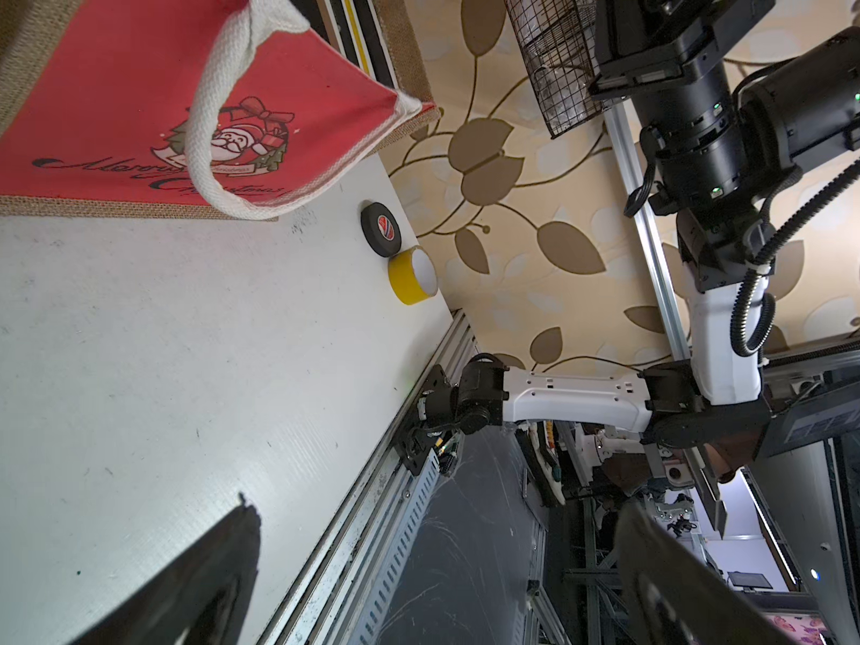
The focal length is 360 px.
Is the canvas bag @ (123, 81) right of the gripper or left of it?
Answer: Left
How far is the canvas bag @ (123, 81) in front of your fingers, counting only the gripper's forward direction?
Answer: Roughly 16.4 cm
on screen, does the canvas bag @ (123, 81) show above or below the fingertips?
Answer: Above
